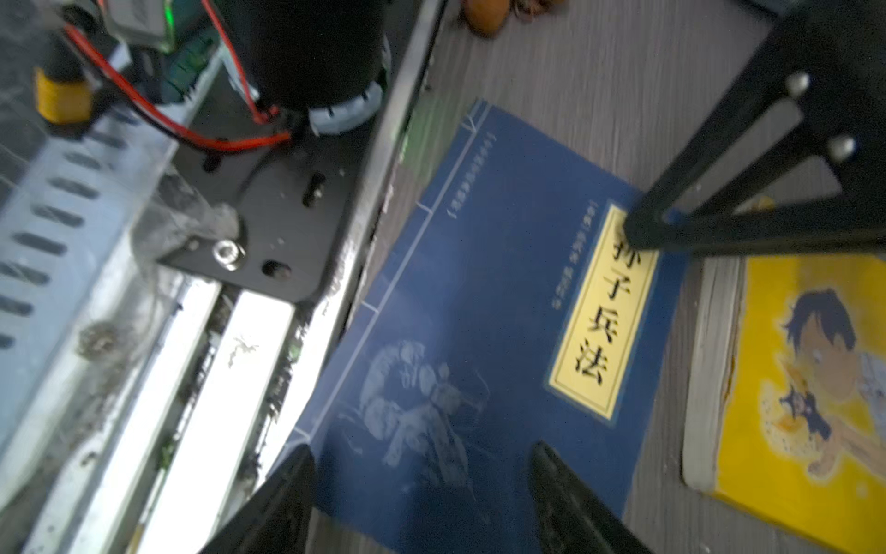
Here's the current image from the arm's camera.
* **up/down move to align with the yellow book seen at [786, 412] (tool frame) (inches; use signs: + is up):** -1.2
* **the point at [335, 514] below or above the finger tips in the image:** below
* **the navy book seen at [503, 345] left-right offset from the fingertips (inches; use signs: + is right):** +1.4
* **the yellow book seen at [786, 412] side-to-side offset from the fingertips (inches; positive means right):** +6.8
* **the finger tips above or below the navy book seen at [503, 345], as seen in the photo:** below
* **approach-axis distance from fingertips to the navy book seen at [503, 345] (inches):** 1.8
